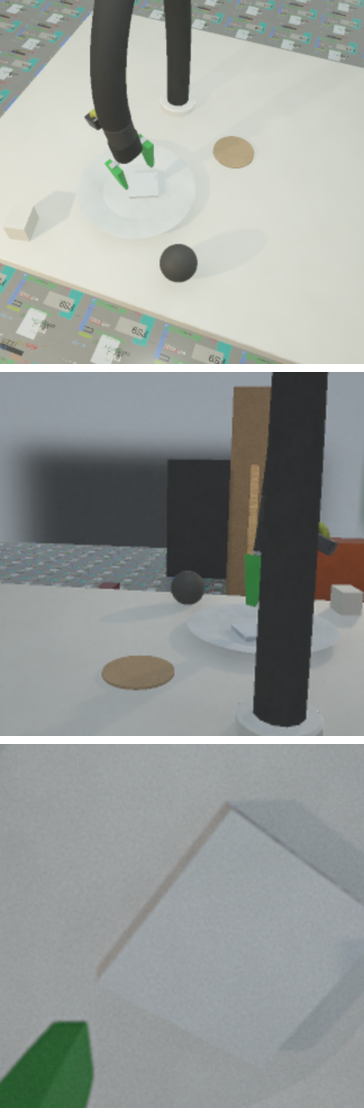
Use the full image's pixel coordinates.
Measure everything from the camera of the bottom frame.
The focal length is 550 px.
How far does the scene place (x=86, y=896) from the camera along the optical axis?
0.516 ft

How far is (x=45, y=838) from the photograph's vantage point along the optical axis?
14.8 centimetres

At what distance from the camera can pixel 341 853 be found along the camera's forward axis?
0.160 meters

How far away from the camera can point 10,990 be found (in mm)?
168
